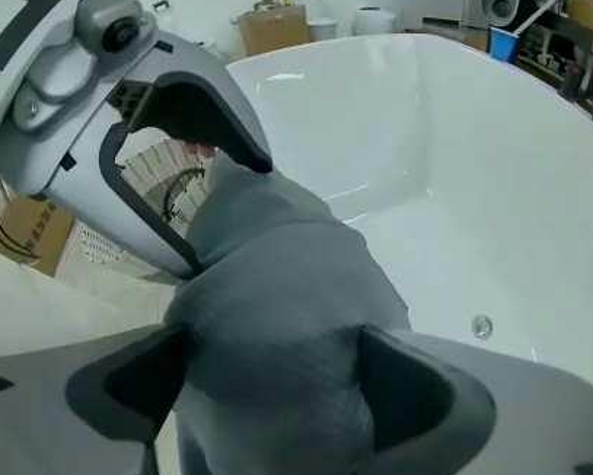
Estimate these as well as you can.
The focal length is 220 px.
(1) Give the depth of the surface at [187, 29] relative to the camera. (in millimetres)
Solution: 1696 mm.
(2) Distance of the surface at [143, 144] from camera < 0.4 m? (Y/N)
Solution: N.
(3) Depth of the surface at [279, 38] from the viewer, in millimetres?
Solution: 1581 mm.
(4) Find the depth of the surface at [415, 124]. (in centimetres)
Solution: 61.6 cm.
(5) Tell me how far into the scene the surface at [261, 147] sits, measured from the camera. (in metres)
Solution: 0.135 m.
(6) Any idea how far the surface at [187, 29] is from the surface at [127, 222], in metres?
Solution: 3.068 m.
